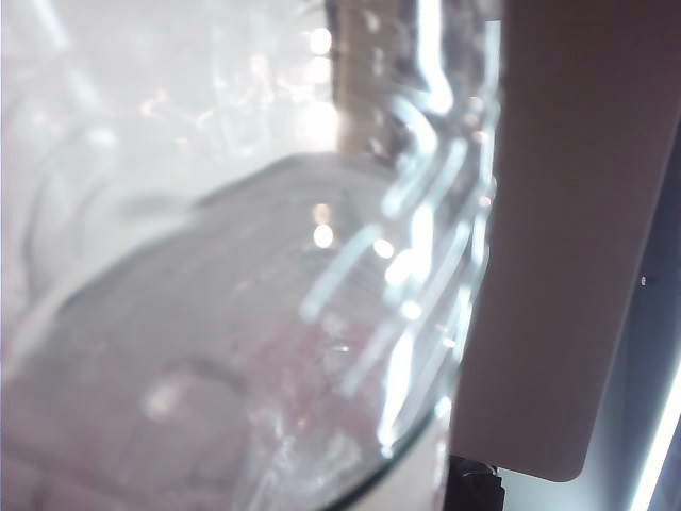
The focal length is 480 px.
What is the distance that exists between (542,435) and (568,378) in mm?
107

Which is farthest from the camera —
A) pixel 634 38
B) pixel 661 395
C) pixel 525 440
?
pixel 661 395

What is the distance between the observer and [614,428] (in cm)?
298.9

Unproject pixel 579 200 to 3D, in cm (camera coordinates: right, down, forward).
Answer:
(24.7, -5.6, 51.5)

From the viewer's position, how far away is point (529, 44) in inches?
18.88

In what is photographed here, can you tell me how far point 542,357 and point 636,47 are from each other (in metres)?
0.360

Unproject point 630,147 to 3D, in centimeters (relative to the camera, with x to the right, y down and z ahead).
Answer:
(27.9, -10.5, 47.9)

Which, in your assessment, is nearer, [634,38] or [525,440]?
[634,38]

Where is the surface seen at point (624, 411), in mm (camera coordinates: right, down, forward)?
(1758, 998, 3081)

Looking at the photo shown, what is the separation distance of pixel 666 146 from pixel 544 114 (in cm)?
11.7

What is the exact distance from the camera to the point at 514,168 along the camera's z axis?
0.527m

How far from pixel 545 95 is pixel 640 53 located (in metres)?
0.087

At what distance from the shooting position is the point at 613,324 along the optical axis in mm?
556

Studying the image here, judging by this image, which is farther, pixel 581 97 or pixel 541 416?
pixel 541 416

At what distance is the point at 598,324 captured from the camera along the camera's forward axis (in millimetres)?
563

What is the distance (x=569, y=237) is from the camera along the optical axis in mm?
535

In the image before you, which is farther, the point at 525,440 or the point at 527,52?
the point at 525,440

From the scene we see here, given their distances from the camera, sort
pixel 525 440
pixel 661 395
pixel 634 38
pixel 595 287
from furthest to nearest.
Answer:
pixel 661 395 > pixel 525 440 > pixel 595 287 > pixel 634 38

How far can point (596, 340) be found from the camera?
0.572 metres

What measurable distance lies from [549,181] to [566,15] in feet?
0.525

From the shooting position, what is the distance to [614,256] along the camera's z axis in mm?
524

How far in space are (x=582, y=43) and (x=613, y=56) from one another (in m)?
0.031

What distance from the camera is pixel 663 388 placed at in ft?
9.575
